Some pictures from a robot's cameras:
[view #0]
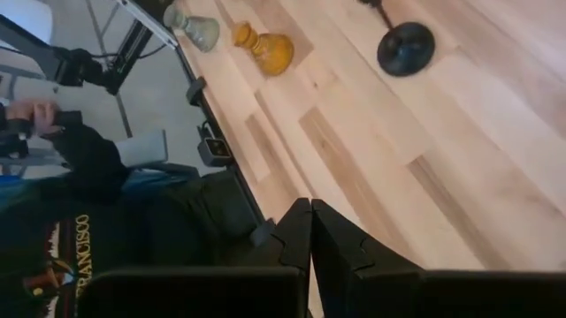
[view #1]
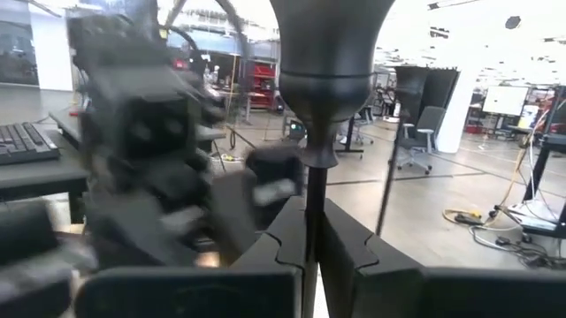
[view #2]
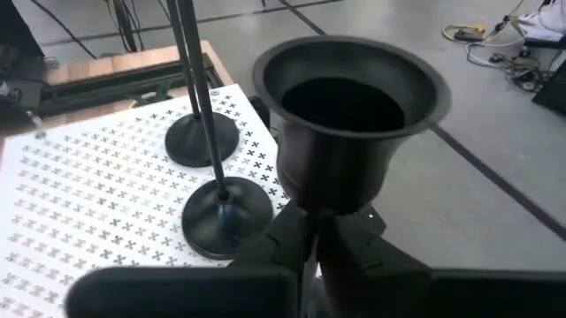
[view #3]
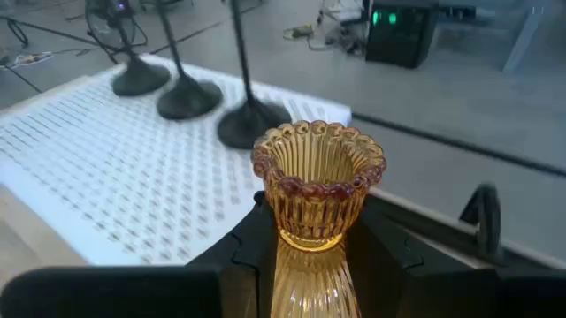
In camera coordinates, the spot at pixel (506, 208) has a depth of 1.29 m.
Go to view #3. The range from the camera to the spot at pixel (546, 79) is 2.07 m.
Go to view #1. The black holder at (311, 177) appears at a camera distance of 0.09 m.
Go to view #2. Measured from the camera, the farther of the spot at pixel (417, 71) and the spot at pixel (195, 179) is the spot at pixel (195, 179).
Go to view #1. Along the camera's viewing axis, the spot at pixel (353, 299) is 0.06 m out.
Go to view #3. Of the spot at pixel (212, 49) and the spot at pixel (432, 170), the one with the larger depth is the spot at pixel (212, 49).
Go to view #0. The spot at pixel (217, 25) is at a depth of 0.58 m.
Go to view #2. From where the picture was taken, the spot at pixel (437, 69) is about 2.09 m away.
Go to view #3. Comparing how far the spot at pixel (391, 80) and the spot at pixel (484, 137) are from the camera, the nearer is the spot at pixel (484, 137).
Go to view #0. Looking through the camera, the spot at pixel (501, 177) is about 0.30 m away.
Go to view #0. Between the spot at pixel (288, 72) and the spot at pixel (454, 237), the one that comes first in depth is the spot at pixel (454, 237).
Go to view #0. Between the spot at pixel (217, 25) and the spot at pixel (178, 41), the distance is 0.14 m.
